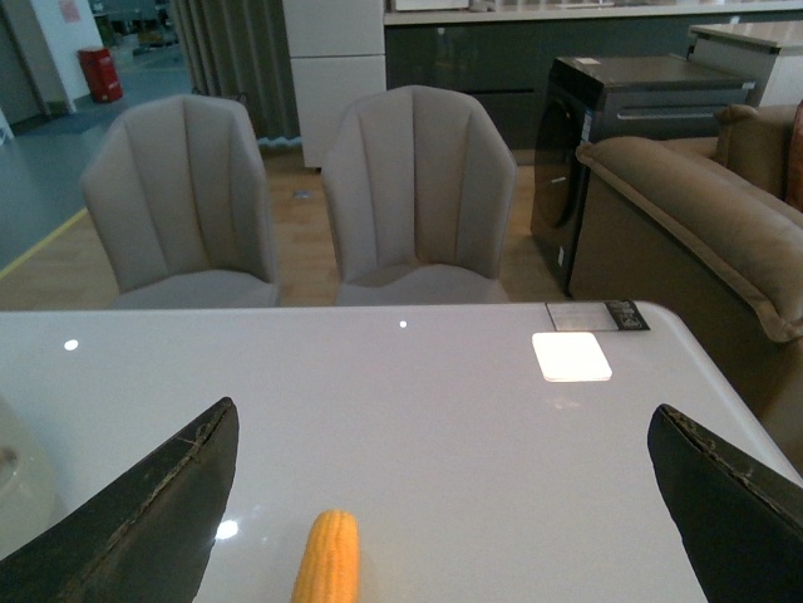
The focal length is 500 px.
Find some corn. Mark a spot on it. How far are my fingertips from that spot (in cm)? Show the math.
Where the fingertips would meet: at (441, 419), depth: about 10.0 cm
Corn: at (328, 578), depth: about 35.8 cm
Forward = object depth - fingertip depth = 35.8 - 10.0 = 25.8 cm
Right of the fingertips: about -6.1 cm
Down from the fingertips: about 17.3 cm
Straight-line distance = sqrt(forward^2 + right^2 + down^2) = sqrt(25.8^2 + (-6.1)^2 + 17.3^2) = 31.7 cm
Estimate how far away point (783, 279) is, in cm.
93.2
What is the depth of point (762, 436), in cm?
54.9
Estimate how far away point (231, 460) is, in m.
0.096
